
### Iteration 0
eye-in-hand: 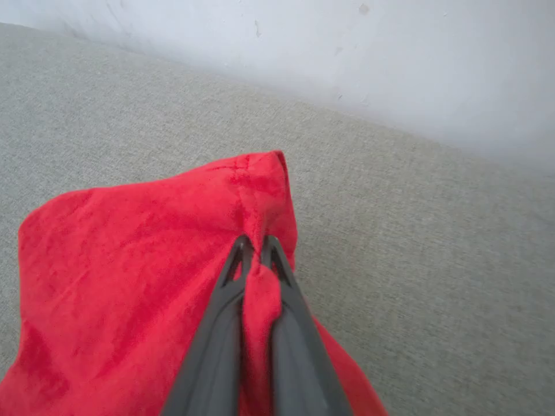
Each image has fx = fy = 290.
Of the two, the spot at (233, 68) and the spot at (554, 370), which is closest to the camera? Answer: The spot at (554, 370).
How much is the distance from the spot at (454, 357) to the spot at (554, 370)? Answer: Approximately 0.061 m.
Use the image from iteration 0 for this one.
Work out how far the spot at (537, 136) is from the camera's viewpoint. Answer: Approximately 0.313 m.
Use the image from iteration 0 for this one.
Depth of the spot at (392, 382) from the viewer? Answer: Approximately 0.162 m.

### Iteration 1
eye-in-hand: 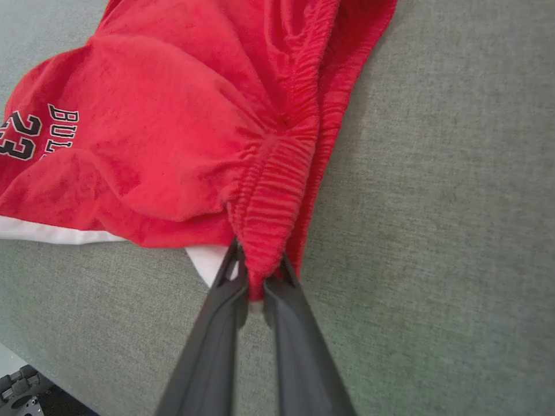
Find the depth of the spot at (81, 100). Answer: Approximately 0.197 m.
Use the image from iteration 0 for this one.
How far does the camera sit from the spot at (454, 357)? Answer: Approximately 0.170 m.

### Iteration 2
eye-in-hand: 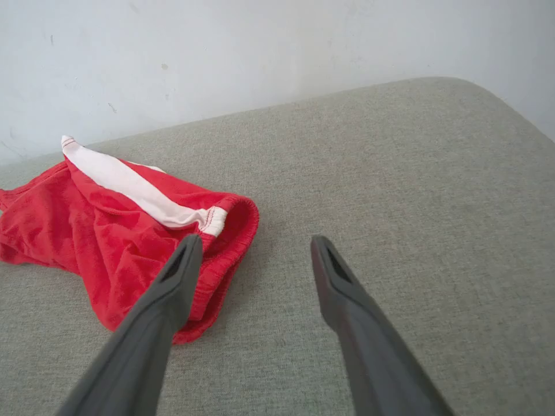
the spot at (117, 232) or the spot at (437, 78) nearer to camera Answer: The spot at (117, 232).
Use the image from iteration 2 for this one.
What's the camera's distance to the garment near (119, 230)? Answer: Approximately 0.211 m.

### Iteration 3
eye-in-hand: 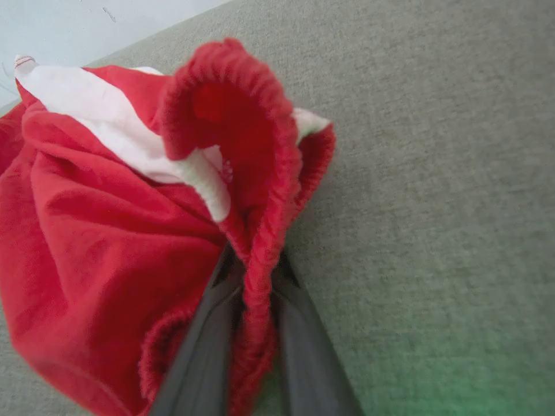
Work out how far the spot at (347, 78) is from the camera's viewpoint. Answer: Approximately 0.128 m.
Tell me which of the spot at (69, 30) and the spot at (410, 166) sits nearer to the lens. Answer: The spot at (410, 166).

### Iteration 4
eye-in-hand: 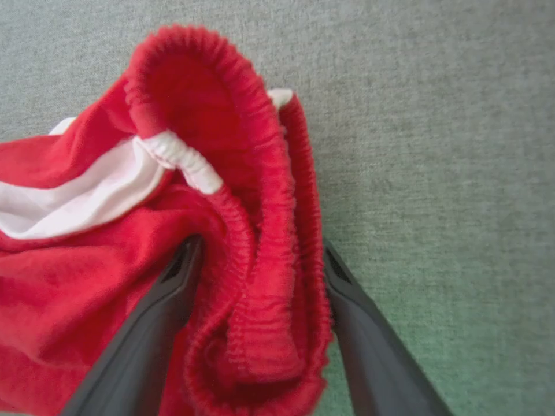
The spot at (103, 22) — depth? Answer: Approximately 0.138 m.
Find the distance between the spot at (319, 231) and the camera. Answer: Approximately 0.089 m.
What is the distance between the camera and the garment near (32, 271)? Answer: Approximately 0.085 m.
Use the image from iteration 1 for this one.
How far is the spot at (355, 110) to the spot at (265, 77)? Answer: Approximately 0.053 m.
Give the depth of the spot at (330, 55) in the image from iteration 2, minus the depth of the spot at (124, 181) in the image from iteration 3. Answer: 0.359 m.
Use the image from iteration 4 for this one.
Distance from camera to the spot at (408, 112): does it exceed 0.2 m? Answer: No.
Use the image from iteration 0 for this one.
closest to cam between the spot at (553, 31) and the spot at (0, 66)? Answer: The spot at (553, 31).
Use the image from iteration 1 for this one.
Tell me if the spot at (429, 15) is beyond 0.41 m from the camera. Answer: No.
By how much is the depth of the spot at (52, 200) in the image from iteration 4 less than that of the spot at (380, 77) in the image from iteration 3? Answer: 0.032 m.
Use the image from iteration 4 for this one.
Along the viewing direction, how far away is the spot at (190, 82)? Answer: Approximately 0.073 m.
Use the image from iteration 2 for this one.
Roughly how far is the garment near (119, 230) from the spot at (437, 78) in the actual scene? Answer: Approximately 0.430 m.
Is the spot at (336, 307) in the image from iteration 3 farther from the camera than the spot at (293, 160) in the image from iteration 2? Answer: No.
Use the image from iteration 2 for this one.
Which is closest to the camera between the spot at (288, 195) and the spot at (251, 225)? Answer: The spot at (251, 225).
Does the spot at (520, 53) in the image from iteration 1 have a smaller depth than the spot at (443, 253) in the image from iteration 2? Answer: Yes.
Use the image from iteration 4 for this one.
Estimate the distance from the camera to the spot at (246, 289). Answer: Approximately 0.078 m.
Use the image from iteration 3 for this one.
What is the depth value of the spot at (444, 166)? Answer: Approximately 0.097 m.
